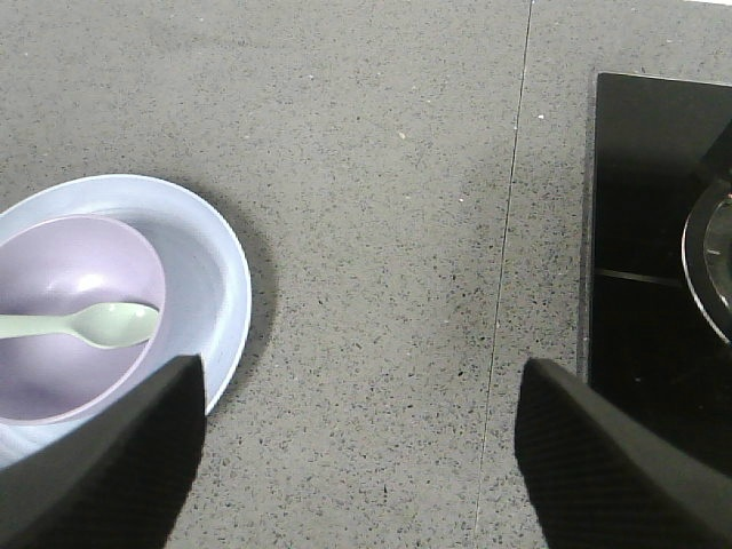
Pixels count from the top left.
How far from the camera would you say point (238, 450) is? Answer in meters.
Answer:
0.355 m
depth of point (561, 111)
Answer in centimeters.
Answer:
46.8 cm
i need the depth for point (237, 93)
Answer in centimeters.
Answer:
49.8 cm
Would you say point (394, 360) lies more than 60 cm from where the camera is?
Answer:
No
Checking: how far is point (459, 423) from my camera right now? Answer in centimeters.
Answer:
35.6 cm
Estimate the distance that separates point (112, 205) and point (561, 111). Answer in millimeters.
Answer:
364 mm
